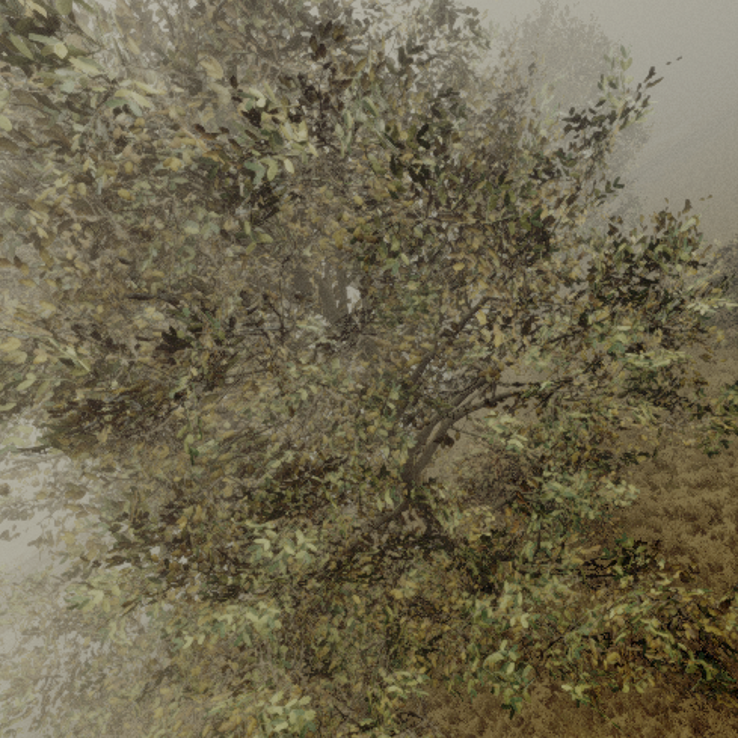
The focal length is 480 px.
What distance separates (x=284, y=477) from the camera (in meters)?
7.77

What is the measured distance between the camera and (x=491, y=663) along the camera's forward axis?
23.3 feet

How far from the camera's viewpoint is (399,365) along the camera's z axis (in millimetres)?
7345

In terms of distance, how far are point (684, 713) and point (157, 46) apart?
1399cm

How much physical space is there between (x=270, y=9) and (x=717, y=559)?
13.3 metres

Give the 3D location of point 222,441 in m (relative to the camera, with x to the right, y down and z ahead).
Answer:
(-2.06, 1.02, 7.17)

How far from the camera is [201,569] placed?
6.24 metres

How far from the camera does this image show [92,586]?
5.98 m

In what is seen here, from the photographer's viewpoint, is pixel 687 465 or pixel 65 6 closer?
pixel 65 6

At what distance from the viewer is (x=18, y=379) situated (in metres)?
4.94

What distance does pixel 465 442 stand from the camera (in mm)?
19450

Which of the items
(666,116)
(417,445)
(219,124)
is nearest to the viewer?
(219,124)

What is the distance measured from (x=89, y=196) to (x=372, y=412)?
4.12 m

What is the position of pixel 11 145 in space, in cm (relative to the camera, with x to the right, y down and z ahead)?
(-291, -184, 418)

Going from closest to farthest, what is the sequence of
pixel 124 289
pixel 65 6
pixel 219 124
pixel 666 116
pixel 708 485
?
pixel 65 6
pixel 124 289
pixel 219 124
pixel 708 485
pixel 666 116

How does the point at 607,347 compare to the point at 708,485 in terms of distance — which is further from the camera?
the point at 708,485

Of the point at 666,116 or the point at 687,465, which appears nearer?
the point at 687,465

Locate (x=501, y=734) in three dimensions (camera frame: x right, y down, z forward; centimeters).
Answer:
(281, 760, 1016)

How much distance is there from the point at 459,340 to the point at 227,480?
4.68 m

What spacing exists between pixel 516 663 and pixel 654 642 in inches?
83.3
